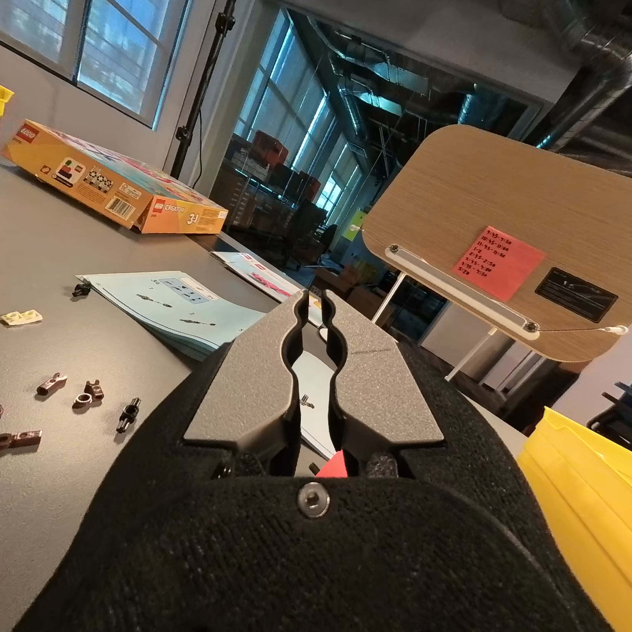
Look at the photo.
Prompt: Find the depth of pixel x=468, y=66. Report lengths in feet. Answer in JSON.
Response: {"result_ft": 7.1}

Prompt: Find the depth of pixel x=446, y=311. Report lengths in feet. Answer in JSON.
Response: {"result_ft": 12.2}

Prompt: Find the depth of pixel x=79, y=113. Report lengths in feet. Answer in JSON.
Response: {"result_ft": 7.5}

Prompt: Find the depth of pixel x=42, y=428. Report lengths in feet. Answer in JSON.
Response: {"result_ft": 0.4}

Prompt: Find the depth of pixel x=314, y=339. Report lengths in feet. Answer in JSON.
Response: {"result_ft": 1.3}

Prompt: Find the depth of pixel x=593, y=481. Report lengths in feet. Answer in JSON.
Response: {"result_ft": 0.7}

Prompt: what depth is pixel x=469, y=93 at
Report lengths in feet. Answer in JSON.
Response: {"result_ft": 9.5}

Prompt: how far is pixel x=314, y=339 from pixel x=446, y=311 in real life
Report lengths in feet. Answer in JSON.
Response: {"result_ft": 12.4}

